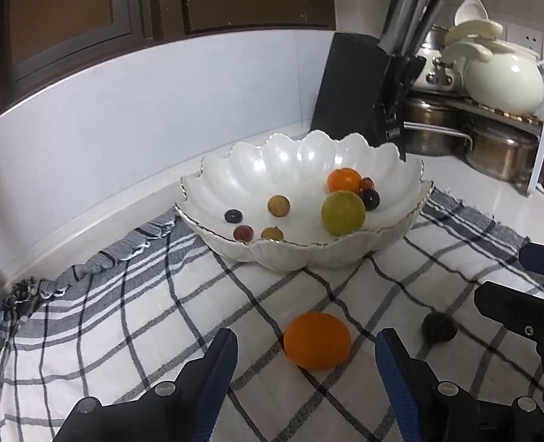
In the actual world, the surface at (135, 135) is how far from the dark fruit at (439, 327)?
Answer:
around 41.8 cm
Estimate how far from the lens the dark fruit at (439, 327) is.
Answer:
around 17.6 cm
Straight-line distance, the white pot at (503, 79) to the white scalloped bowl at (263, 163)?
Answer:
around 41.3 cm
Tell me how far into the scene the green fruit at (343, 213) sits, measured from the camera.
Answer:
around 28.6 cm
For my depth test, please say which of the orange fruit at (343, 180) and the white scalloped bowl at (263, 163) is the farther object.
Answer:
the white scalloped bowl
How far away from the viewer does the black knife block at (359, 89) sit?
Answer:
around 37.6 cm
